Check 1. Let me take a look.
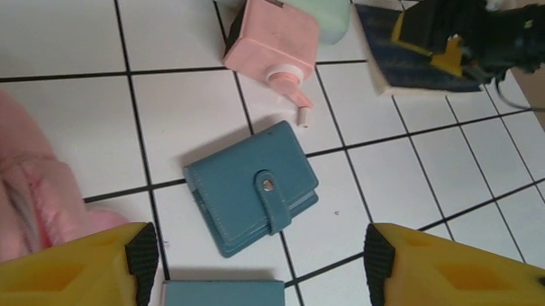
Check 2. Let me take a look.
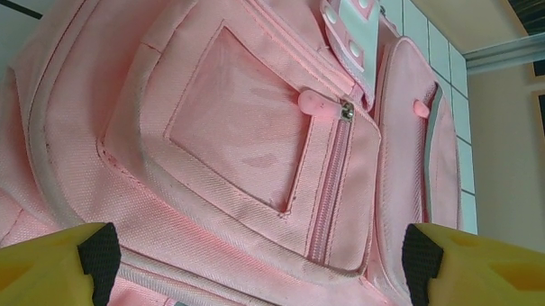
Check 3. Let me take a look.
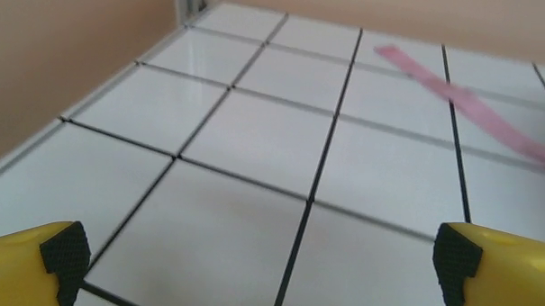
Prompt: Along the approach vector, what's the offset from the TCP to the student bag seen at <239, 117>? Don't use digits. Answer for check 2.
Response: Eighty-six millimetres

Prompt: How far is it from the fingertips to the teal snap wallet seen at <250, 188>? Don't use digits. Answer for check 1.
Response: One hundred ninety-eight millimetres

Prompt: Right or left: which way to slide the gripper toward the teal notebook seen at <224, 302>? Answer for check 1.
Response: Left

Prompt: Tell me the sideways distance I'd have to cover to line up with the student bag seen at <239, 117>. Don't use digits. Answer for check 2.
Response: Left: nine millimetres

